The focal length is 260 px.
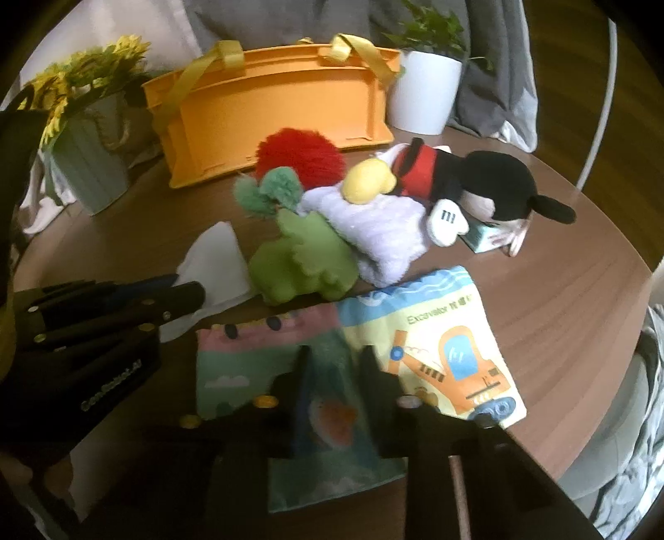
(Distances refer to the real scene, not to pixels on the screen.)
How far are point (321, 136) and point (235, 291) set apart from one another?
132mm

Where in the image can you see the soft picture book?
(375, 341)

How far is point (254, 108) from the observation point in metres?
0.211

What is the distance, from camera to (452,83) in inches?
11.35

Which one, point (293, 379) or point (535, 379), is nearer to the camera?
point (293, 379)

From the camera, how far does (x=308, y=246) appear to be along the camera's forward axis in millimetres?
131

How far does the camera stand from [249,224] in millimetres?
199

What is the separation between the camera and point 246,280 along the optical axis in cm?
15.3

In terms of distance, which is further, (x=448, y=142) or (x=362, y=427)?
(x=448, y=142)

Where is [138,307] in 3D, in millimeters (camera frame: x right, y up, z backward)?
(-93, -10, -94)

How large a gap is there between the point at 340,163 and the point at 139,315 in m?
0.167

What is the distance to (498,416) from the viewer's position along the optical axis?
0.096 m

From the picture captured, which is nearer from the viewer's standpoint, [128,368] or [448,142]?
[128,368]

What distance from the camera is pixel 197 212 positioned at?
215mm

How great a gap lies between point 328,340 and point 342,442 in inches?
1.95

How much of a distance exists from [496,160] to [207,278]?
20.6 centimetres

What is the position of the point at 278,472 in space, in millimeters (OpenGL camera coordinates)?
(-24, -76, -82)

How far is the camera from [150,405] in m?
0.103
